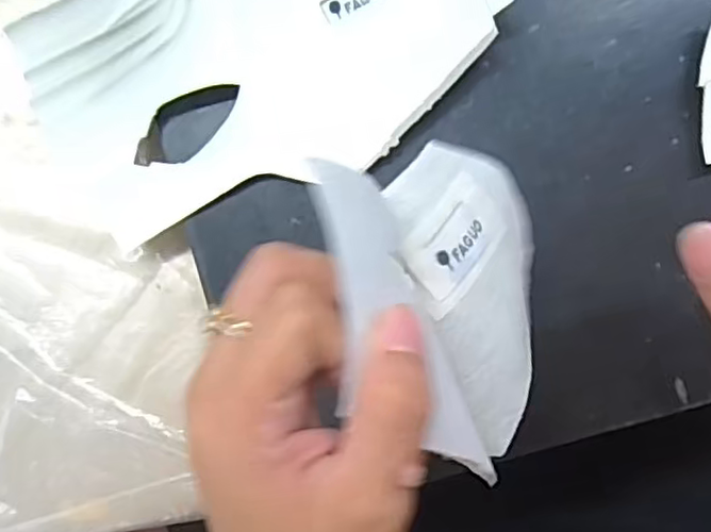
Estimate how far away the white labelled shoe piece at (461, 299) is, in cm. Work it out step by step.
Edge pixels: (449, 145), (490, 486)
True span ≈ 12.0 cm
Apparent span = sqrt((490 - 449)^2 + (486 - 145)^2) = 343 px
Focal length ≈ 700 px
Depth = focal length * true span / apparent span = 700 * 12.0 / 343 = 24.5 cm
